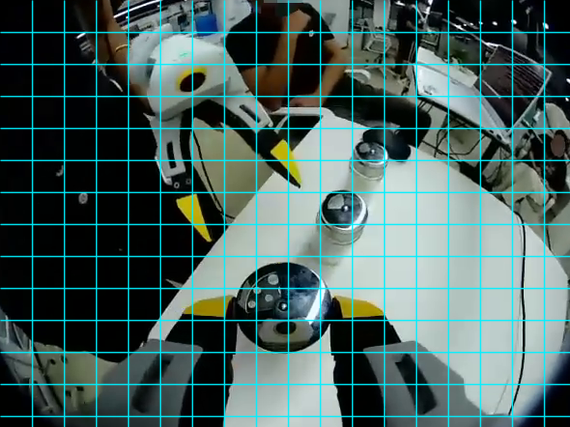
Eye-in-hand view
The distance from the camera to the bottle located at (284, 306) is 103 mm.
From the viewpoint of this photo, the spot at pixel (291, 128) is 845 mm away.
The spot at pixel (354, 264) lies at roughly 234 mm from the camera.
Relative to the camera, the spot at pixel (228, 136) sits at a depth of 1530 mm.
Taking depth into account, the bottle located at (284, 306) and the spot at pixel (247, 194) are 1141 mm apart.
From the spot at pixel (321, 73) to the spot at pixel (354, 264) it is 770 mm.
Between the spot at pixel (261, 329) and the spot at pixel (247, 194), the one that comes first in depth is the spot at pixel (261, 329).
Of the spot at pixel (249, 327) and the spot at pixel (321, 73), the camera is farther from the spot at pixel (321, 73).
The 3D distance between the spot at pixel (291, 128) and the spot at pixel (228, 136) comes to 877 mm.
